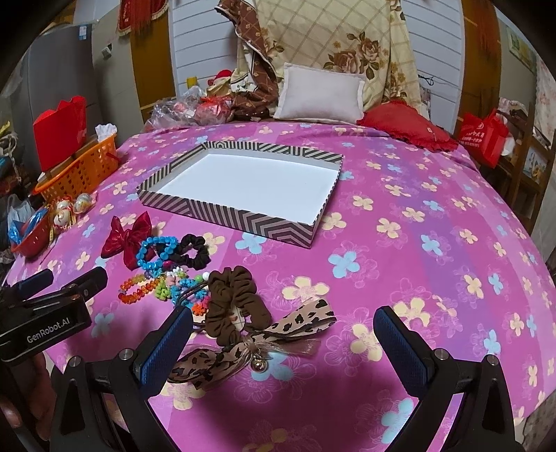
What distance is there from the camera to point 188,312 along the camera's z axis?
96 mm

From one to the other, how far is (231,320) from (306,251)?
122 mm

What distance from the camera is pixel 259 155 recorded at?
43.3 cm

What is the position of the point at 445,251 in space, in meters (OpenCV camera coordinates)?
(0.240, 0.006, 0.243)

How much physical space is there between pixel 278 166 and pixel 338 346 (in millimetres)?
347

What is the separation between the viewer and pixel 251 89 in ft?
2.698

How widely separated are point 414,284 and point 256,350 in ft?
0.612

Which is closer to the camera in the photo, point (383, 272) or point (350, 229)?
point (383, 272)

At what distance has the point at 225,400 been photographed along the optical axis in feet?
0.459

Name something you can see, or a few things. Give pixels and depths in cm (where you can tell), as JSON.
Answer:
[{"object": "leopard-print bow", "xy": [250, 342], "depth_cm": 15.9}, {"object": "orange bead bracelet", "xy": [135, 289]}, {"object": "black scrunchie", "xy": [194, 252], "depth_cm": 25.6}, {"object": "red bow", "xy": [126, 236], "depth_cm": 25.4}, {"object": "brown scrunchie", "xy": [232, 296], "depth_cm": 18.4}, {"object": "blue bead bracelet", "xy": [156, 254]}]

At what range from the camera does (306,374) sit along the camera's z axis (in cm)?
15.6

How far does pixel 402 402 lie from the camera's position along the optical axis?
126 mm

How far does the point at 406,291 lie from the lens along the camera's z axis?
0.675ft

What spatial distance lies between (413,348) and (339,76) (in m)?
1.177

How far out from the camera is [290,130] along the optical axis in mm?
587

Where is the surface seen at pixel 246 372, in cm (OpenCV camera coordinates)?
(-2.8, 10.6, 15.9)

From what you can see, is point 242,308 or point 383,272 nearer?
point 242,308
